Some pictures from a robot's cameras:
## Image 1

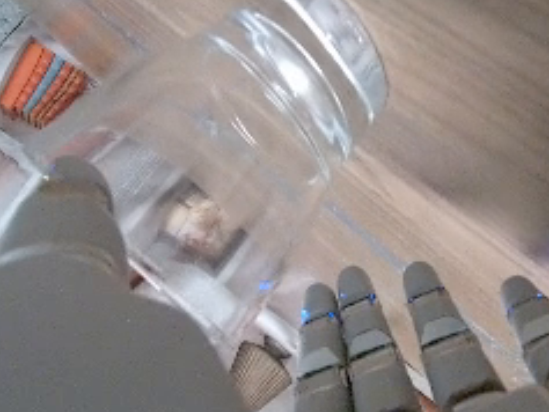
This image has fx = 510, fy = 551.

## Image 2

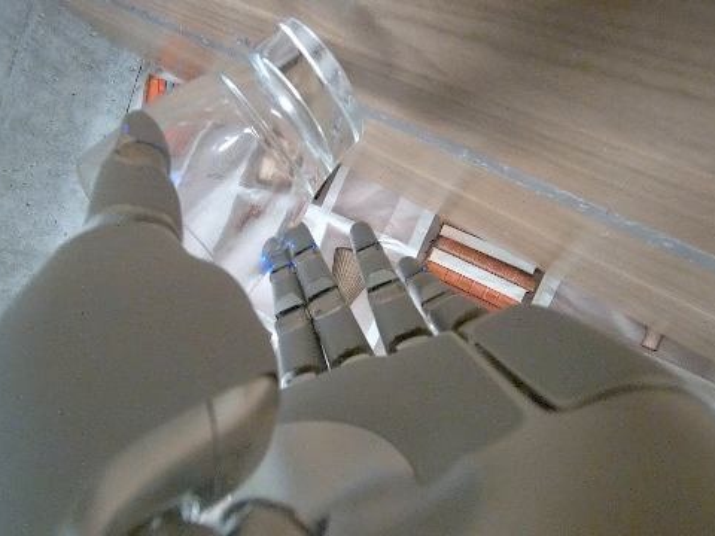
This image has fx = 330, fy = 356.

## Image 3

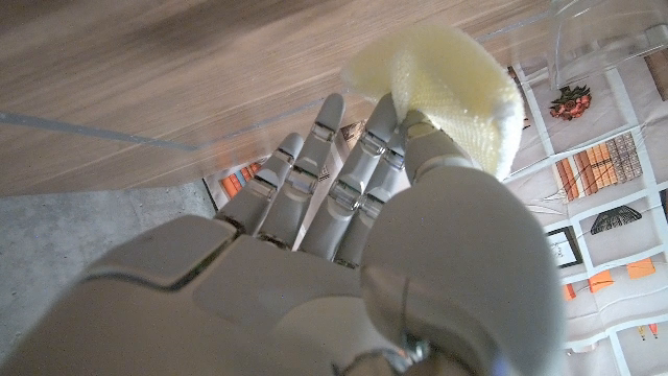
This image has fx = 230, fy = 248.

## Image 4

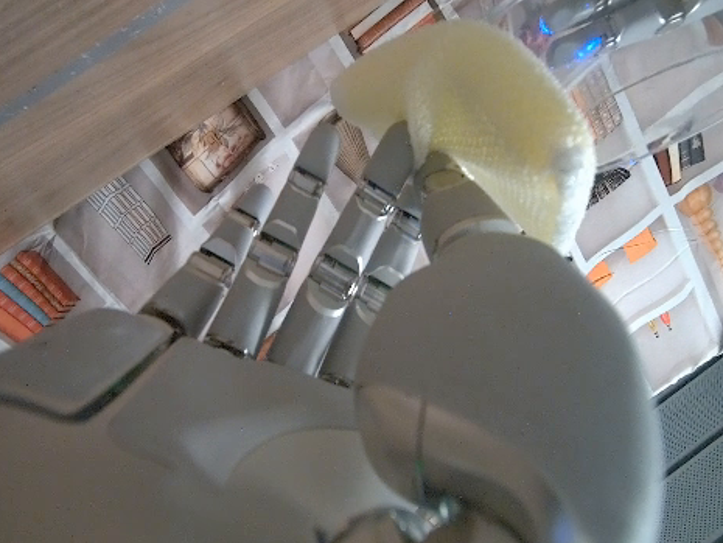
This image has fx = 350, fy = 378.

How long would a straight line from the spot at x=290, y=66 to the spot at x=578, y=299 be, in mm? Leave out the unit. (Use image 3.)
873
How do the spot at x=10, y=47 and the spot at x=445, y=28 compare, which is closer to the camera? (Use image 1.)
spot at x=445, y=28
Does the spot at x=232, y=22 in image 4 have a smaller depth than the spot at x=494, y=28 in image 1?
Nope
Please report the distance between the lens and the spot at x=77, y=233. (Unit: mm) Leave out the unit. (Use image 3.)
388
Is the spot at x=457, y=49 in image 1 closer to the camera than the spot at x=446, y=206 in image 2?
Yep
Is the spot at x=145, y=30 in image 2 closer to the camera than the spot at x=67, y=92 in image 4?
Nope
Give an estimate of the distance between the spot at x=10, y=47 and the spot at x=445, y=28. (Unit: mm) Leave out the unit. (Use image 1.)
891
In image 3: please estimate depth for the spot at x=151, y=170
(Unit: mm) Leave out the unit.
423
